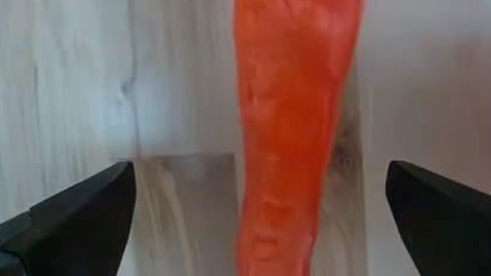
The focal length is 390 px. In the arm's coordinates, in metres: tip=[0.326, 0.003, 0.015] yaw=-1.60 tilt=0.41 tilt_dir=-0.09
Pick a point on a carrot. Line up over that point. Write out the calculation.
Carrot: pixel (300, 100)
Spot straight below the gripper: (261, 181)
Gap right in the picture ≈ 0.009 m
Gap up in the picture ≈ 0.022 m
Picture right, in the arm's axes = (cos(yaw), sin(yaw)) = (cos(-1.60), sin(-1.60)) = (-0.029, -1.000)
Picture up, in the arm's axes = (-sin(yaw), cos(yaw)) = (1.000, -0.029)
Move = gap right * picture right + gap up * picture up = 0.009 * (-0.029, -1.000) + 0.022 * (1.000, -0.029) = (0.022, -0.010) m
New position = tip + move = (0.326, 0.003) + (0.022, -0.010) = (0.348, -0.007) m
Length of the move = sqrt(0.022^2 + (-0.010)^2) = 0.024 m
Lined up before moving (within 0.02 m)? 0.024 >= 0.02, so no
